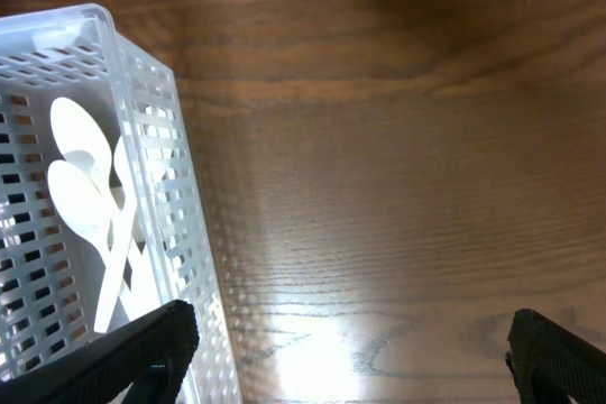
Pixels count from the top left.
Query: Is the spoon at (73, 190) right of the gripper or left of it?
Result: Left
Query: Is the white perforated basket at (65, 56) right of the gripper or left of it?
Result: Left
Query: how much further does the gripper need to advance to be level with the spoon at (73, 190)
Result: 17.1 centimetres
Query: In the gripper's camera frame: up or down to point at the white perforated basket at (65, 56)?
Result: Up
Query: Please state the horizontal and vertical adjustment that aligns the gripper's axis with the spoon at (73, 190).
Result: Left: 20.5 centimetres; down: 3.2 centimetres
